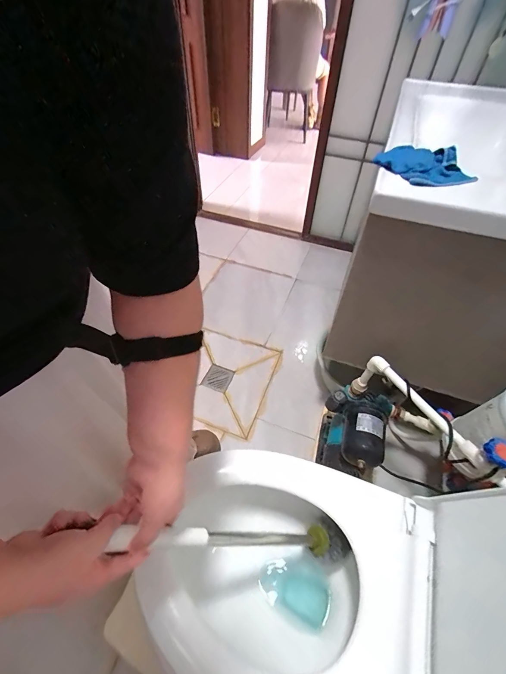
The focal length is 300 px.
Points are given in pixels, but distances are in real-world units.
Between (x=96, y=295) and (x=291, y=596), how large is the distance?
2.486ft

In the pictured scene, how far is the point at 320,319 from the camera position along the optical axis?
4.935ft

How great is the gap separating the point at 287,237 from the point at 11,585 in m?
1.827

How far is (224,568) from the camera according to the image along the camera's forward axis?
62.6 centimetres

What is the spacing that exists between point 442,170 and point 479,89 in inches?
32.31

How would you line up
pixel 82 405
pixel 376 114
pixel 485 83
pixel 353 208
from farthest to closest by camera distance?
pixel 353 208 → pixel 376 114 → pixel 485 83 → pixel 82 405

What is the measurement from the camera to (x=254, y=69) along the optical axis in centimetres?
219.3

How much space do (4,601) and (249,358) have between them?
43.24 inches

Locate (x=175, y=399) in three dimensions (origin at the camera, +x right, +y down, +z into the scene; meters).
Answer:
(-0.076, 0.061, 0.298)

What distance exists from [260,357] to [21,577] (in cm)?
105.6

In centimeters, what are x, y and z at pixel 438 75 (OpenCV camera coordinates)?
(65.5, -92.4, 107.0)

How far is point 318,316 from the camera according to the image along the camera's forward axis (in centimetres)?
151.8

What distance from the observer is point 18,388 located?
379 millimetres

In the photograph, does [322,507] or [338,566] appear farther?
[338,566]

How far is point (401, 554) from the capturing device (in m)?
0.482

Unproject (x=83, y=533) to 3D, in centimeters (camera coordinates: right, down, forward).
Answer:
(-15.8, 18.4, 28.4)

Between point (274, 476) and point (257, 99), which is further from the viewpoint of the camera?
point (257, 99)

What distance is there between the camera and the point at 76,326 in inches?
15.56

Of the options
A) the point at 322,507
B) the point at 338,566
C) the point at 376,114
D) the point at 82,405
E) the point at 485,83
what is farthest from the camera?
the point at 376,114

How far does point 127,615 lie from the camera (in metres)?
0.616

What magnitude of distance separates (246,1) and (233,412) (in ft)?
7.722

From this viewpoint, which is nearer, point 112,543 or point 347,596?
point 112,543

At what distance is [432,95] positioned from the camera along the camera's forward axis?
1.115 m
